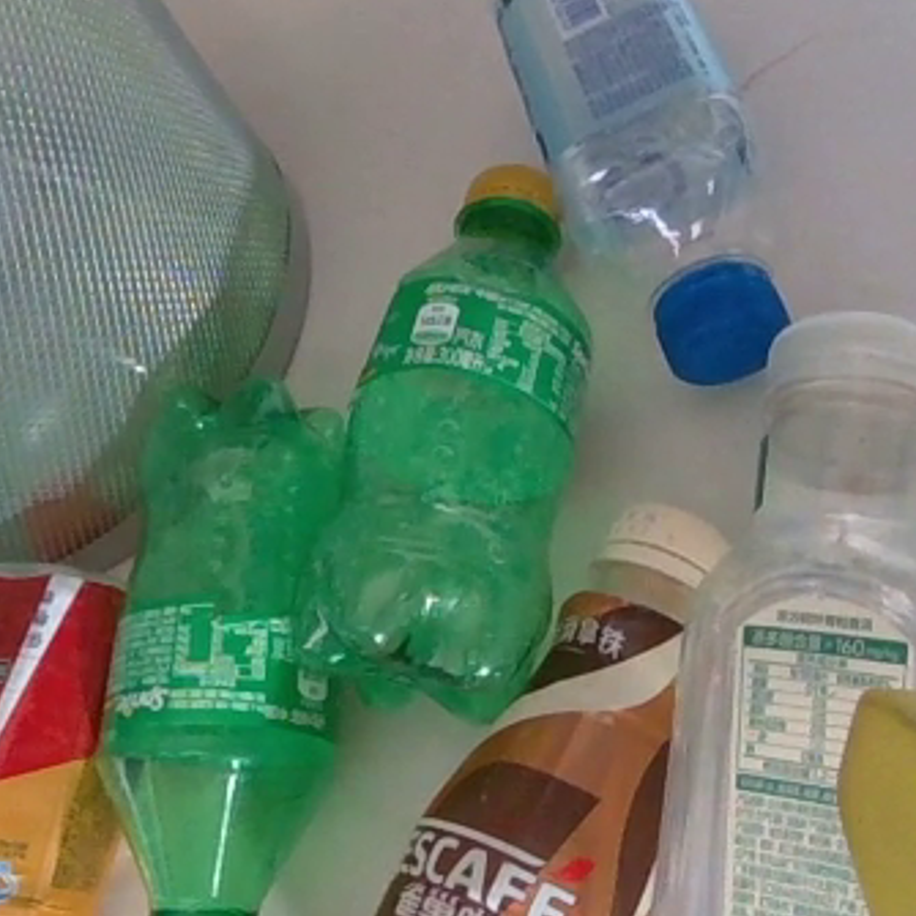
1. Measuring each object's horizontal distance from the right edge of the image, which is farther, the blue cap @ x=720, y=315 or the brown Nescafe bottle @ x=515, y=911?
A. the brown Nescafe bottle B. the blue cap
A.
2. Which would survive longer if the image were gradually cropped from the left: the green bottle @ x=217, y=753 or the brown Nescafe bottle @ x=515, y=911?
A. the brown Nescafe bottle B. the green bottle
A.
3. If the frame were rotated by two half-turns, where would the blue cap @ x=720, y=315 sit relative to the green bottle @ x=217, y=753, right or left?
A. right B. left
A.
